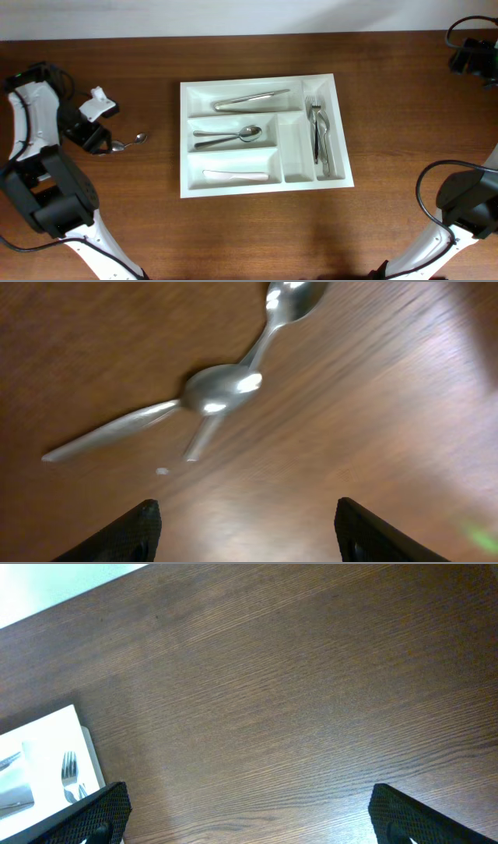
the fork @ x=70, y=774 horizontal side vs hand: left
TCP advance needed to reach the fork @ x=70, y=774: 21.1 cm
